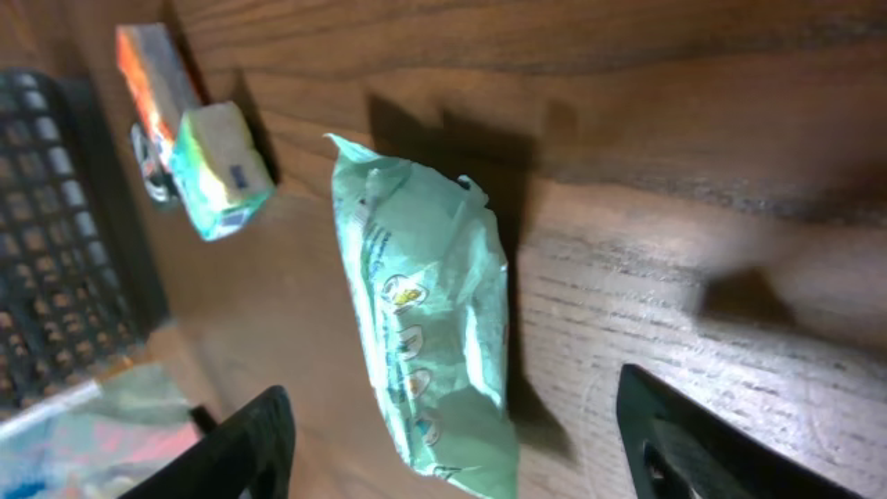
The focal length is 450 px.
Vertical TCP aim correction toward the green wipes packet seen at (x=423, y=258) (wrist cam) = Up
